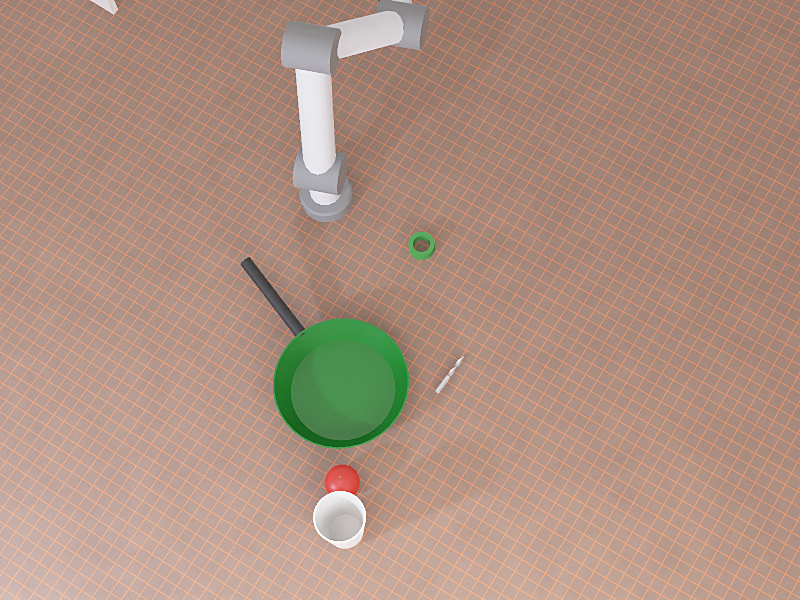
If I'm looking through this camera, how far away is pixel (x=462, y=316)?
Options: 9.0 feet | 18.4 feet
Answer: 9.0 feet
How far is it from pixel (x=462, y=316) over to the pan seen at (x=335, y=377)?
Options: 0.8 feet | 1.4 feet
Answer: 0.8 feet
Compute the depth of the cup seen at (x=340, y=519) in camera coordinates.
Options: 8.6 feet | 15.8 feet
Answer: 8.6 feet
distance camera the pan seen at (x=335, y=377)
Options: 4.9 feet | 8.9 feet
Answer: 8.9 feet
